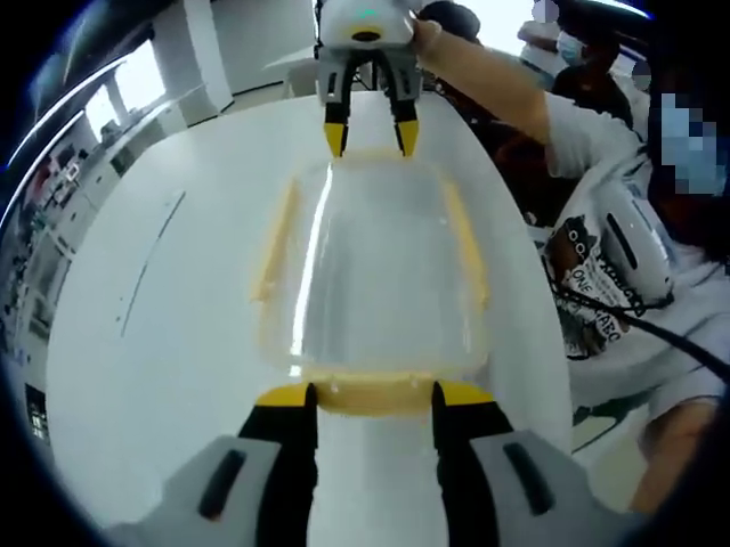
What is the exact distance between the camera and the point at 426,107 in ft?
1.601

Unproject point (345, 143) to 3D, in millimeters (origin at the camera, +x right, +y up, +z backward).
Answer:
(-26, 131, -217)

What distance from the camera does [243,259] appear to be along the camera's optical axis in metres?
0.254

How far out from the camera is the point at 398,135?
8.29 inches

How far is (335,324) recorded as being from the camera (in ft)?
0.699

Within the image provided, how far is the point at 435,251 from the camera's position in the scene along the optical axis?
0.830 ft

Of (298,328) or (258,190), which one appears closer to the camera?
(298,328)

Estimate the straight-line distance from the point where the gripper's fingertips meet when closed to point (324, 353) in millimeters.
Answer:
86

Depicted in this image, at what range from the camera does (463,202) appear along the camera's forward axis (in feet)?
0.965

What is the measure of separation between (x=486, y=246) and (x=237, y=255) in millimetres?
294

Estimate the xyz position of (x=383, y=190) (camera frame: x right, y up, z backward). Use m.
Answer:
(0.017, 0.108, -0.305)

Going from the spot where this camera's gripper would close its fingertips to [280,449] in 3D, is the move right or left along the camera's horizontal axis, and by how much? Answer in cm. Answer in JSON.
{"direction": "left", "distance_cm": 2.6}

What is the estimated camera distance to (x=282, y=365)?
193 millimetres

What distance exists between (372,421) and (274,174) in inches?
14.13

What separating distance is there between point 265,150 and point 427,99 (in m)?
0.455

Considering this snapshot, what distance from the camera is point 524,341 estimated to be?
196mm

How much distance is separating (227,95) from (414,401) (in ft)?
16.231

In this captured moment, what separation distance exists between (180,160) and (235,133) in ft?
0.571

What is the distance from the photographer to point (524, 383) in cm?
17.4

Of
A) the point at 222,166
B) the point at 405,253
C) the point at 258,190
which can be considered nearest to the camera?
the point at 405,253

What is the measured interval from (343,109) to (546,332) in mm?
306

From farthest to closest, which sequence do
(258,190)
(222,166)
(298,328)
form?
(222,166), (258,190), (298,328)

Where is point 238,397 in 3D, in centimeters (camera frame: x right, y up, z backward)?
(-12.1, -11.4, -17.5)

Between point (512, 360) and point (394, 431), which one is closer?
point (394, 431)

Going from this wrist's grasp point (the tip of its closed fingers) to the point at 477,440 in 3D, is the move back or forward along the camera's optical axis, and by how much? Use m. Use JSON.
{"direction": "back", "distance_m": 0.066}

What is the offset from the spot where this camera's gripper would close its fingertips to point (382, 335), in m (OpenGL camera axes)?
(0.013, -0.005, -0.082)

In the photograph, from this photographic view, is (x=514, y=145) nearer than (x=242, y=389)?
No
